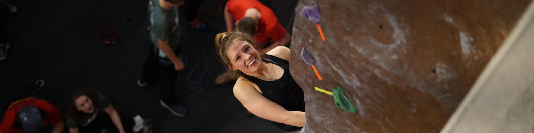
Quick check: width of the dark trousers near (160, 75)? 0.32 m
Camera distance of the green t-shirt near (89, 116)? 4.66 m
